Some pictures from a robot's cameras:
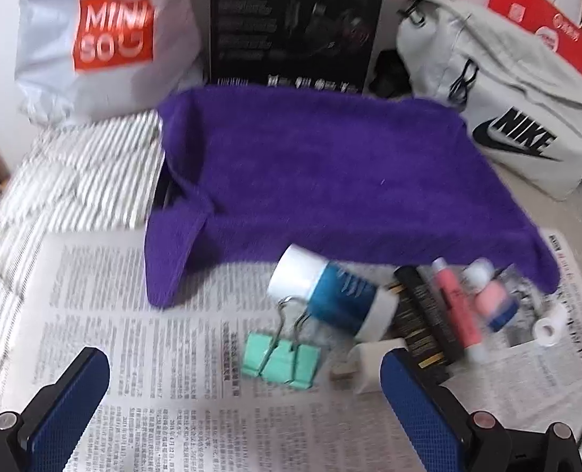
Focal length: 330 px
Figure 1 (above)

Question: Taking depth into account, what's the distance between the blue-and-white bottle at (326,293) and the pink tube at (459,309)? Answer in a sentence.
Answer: My estimate is 11.0 cm.

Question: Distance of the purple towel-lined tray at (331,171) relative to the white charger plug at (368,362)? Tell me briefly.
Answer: Close to 18.6 cm.

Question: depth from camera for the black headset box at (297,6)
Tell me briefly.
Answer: 31.8 cm, roughly.

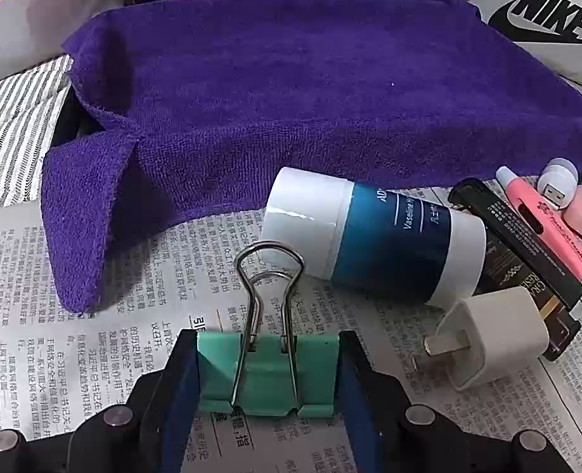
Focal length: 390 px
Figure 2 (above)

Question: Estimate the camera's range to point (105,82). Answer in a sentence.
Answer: The camera is 19.1 cm from point (105,82).

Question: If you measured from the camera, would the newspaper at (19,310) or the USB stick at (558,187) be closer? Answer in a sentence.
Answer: The newspaper is the nearer one.

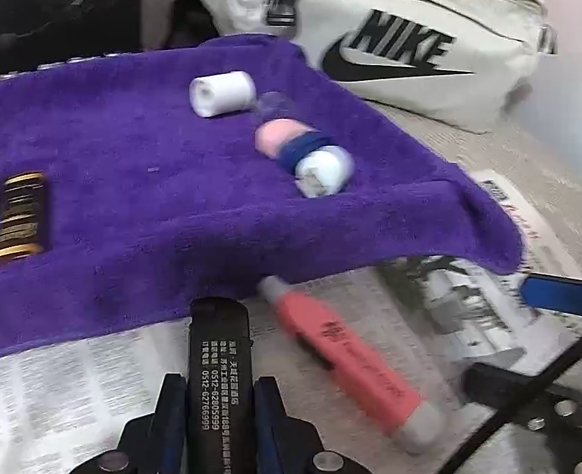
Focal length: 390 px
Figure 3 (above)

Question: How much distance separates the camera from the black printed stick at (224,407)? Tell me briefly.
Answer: Looks like 10.6 cm.

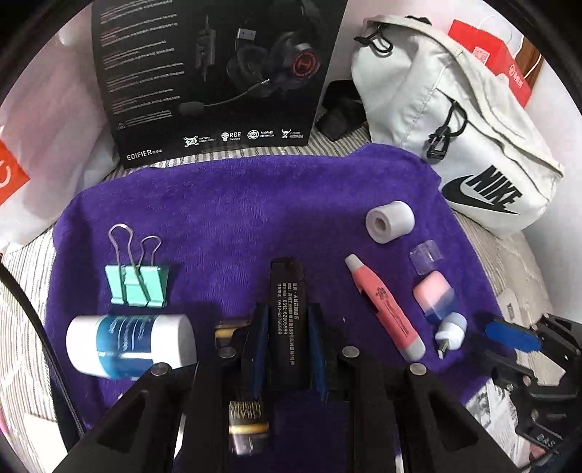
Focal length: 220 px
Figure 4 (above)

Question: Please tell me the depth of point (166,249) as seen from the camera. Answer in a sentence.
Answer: Point (166,249) sits about 14.2 cm away.

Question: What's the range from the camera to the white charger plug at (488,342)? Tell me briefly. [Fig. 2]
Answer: About 10.2 cm from the camera.

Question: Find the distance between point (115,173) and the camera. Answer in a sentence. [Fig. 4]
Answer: Its depth is about 17.7 cm.

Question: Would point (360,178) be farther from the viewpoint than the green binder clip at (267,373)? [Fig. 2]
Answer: Yes

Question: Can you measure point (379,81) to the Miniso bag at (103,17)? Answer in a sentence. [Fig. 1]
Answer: I get 38.7 cm.

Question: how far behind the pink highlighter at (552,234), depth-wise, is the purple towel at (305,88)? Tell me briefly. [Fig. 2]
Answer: About 6.9 cm.

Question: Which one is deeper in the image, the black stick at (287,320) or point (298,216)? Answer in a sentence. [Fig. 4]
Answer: That would be point (298,216).

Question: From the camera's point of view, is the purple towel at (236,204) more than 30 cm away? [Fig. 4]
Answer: No

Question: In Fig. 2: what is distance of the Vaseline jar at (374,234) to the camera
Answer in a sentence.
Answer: The depth is 12.1 cm.

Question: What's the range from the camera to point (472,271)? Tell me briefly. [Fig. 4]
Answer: Close to 14.7 cm.

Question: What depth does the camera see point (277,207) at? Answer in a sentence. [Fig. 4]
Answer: The depth is 17.1 cm.

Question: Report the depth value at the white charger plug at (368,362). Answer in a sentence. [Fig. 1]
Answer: The depth is 16.5 cm.

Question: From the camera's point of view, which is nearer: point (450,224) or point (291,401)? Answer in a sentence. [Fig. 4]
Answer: The nearer one is point (291,401).

